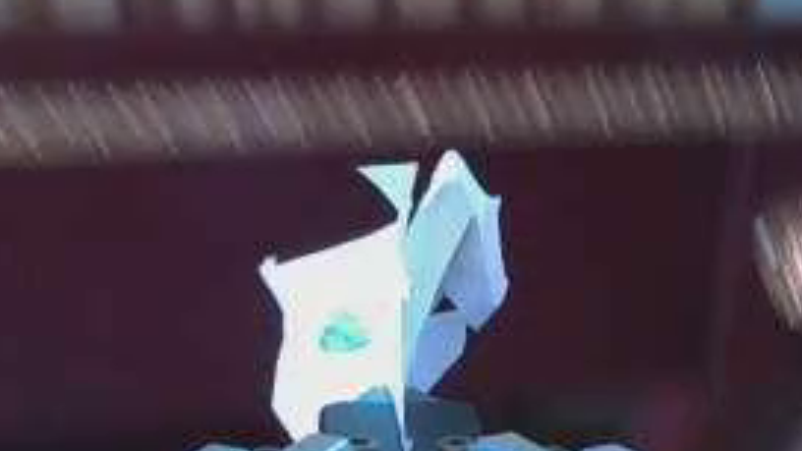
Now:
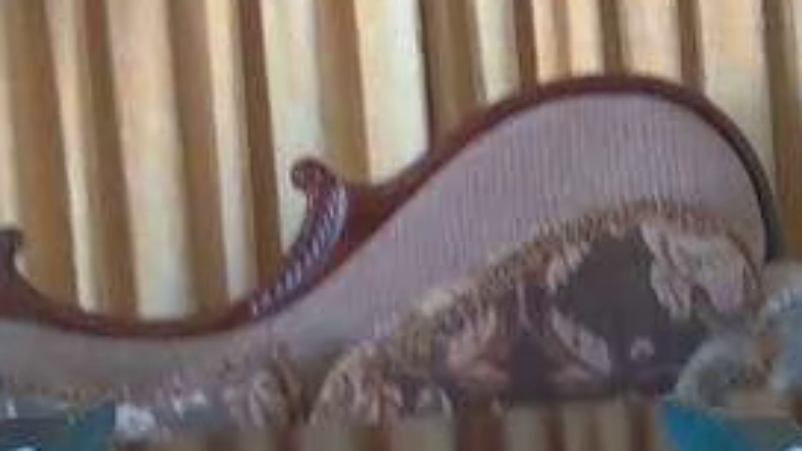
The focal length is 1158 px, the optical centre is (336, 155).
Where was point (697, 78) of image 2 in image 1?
out of view
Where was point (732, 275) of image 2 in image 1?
out of view
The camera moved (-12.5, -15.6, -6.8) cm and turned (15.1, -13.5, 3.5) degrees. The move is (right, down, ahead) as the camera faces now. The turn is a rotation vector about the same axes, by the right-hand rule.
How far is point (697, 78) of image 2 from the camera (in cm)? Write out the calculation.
Match in image 1: out of view, so can't triangulate
Depth ≈ 259.9 cm
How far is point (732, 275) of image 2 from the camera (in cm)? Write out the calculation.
Match in image 1: out of view, so can't triangulate
Depth ≈ 176.2 cm
